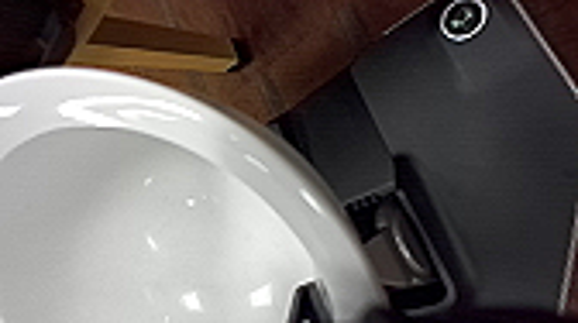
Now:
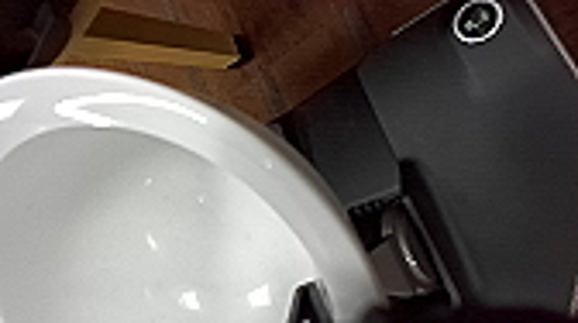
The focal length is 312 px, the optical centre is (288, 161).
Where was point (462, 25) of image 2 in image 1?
[449, 22]
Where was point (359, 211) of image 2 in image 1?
[356, 206]
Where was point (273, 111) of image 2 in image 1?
[272, 112]
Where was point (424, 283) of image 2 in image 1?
[418, 273]
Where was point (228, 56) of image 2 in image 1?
[227, 60]
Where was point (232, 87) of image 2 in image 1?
[231, 90]
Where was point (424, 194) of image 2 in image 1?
[418, 187]
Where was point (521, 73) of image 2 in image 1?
[506, 68]
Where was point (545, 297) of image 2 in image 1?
[536, 284]
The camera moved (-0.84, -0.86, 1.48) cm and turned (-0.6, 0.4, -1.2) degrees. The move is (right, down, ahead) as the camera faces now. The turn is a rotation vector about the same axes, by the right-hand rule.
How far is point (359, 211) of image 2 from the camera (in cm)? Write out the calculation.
Same point in image 1: (356, 206)
Lens distortion: small
Without the rotation = (356, 206) rotated by (0.6, -0.4, 1.2) degrees = (353, 204)
Shift in y = 204 - 211 = -7 px, too small to triangulate
Depth ≈ 55.7 cm
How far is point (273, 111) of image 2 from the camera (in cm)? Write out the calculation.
Same point in image 1: (272, 112)
Lens distortion: small
Without the rotation = (272, 112) rotated by (0.6, -0.4, 1.2) degrees = (271, 108)
Shift in y = 108 - 111 = -3 px, too small to triangulate
Depth ≈ 93.7 cm
